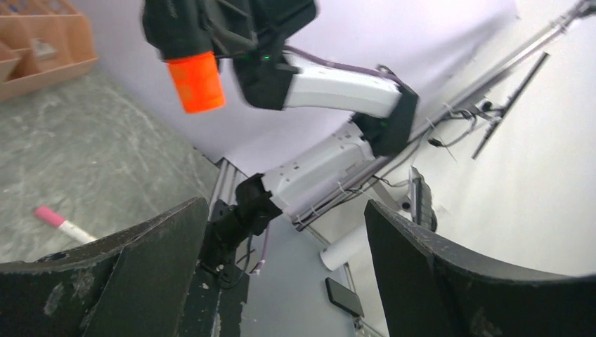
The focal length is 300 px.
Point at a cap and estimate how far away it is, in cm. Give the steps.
Pixel: (193, 70)
Endpoints: (189, 56), (203, 112)
Size in pixels = sqrt((203 - 189)^2 + (112 - 56)^2) = 58 px
Real size ≈ 3.2 cm
Distance from the camera = focal length * real size / size in pixels = 300 * 3.2 / 58 = 16.6 cm
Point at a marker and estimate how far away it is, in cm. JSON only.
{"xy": [44, 213], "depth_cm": 35.9}
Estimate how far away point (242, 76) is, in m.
0.34
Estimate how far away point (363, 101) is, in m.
0.44
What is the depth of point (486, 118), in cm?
72.3
